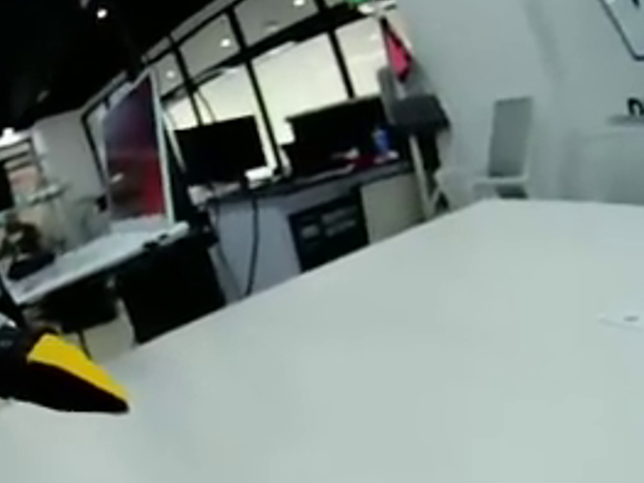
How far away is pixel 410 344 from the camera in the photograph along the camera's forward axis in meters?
0.461

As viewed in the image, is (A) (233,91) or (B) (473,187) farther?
(A) (233,91)

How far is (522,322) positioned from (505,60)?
1962mm

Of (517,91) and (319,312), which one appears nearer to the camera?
(319,312)

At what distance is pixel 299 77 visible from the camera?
3.836m

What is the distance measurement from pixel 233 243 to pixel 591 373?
181.0 cm

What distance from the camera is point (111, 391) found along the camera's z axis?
0.183 metres

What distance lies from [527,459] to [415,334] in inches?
8.37

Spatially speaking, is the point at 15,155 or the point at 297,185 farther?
the point at 15,155

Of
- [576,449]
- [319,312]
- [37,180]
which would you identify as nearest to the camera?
[576,449]

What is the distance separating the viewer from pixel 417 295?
1.910 ft

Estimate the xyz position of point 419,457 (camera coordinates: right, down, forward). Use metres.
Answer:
(0.066, 0.125, 0.296)

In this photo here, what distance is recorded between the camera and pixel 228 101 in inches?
168.79

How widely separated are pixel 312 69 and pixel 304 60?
4.17 inches

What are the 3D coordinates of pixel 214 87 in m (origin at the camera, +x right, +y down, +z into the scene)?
(-0.849, -1.363, 4.336)

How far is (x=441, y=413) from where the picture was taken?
0.341m

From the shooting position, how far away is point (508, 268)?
62.9cm

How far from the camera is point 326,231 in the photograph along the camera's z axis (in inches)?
86.47

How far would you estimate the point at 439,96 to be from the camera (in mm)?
2418

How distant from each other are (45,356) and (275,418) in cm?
21.9

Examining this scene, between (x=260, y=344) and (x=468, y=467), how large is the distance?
11.33 inches

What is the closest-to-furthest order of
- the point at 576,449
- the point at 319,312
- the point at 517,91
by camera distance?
the point at 576,449 → the point at 319,312 → the point at 517,91

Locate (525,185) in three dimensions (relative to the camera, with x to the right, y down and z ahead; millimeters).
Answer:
(805, -250, 1928)
